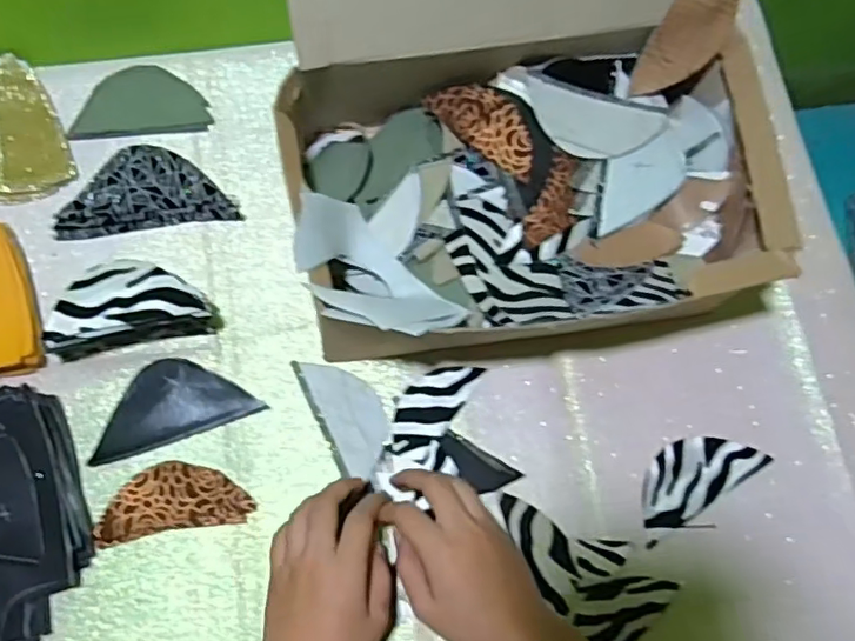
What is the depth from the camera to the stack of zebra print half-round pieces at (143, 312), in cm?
51.5
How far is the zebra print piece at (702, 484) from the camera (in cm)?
51.1
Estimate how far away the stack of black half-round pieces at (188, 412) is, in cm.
52.2
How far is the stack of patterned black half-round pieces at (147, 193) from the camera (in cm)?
56.7
